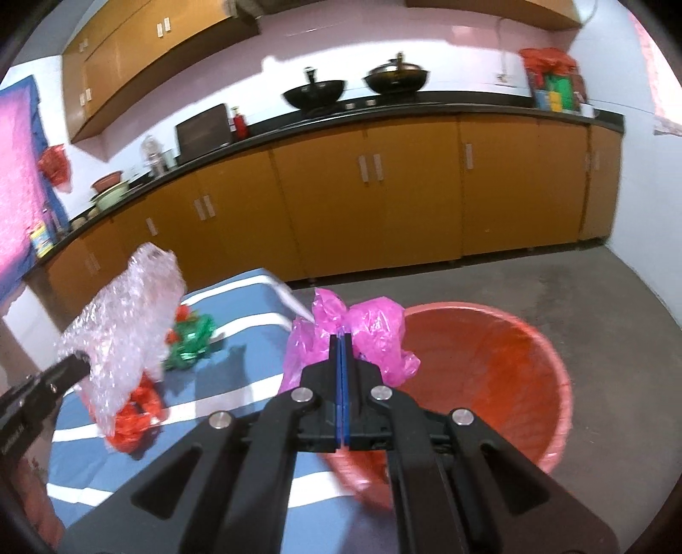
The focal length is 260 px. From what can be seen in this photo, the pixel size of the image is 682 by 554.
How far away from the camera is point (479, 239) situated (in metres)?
1.102

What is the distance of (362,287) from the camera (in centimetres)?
124.7

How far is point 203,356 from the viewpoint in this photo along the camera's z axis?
13.74 inches

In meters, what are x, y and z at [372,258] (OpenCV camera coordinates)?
(0.151, -0.093, 1.206)

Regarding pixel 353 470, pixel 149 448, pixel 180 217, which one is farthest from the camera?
pixel 180 217

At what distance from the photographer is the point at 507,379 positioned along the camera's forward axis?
296 millimetres

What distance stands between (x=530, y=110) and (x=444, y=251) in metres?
0.803

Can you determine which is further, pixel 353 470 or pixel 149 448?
pixel 149 448

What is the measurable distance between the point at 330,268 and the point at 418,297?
431 millimetres

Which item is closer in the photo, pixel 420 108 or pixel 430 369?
pixel 430 369

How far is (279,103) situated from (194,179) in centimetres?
71.2

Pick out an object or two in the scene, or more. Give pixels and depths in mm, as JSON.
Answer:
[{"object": "pink bag", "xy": [362, 337], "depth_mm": 125}, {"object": "orange basket", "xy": [533, 341], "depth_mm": 254}]

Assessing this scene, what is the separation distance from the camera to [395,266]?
122.8 centimetres

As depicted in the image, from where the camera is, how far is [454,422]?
0.063 m

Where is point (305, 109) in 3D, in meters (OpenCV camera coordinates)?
(-0.162, -0.813, 1.067)

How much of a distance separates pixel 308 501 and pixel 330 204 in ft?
3.385

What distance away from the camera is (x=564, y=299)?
0.845m

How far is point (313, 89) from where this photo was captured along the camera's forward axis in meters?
0.902
